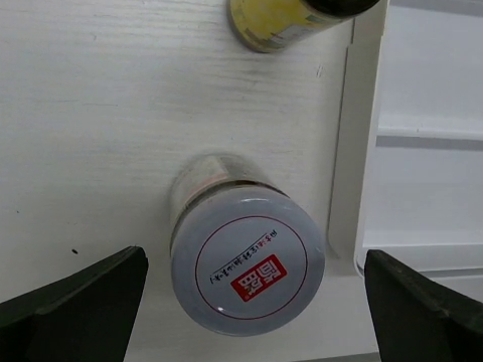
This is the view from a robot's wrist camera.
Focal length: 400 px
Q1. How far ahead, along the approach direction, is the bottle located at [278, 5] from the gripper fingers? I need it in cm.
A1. 6.4 cm

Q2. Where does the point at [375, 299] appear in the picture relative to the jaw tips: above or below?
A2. Below

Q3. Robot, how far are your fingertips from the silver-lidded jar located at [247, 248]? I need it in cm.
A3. 0.4 cm

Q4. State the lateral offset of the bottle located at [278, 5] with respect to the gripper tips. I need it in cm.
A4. Right 0.9 cm

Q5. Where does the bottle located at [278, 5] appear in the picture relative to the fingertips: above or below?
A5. Above

